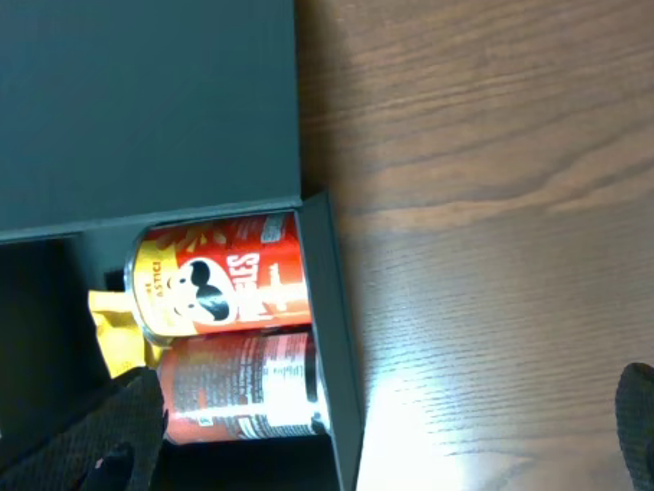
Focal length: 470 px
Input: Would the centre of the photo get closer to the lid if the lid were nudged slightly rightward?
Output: yes
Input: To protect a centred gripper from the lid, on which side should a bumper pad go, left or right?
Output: left
